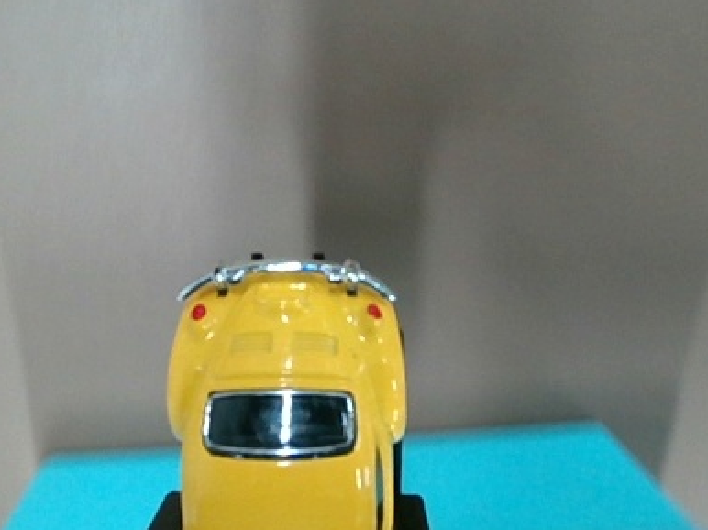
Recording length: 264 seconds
**Question:** Between the bright yellow beetle car at (285, 505) and the spot at (19, 527), which is nearer the lens?
**Answer:** the bright yellow beetle car at (285, 505)

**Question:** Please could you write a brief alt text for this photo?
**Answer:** Yellow toy car above a turquoise surface

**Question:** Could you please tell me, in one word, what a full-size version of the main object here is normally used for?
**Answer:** Transport

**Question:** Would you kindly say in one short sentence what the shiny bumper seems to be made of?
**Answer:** It seems to be made of chrome-finished metal or plastic.

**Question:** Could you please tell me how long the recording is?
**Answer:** 264 seconds

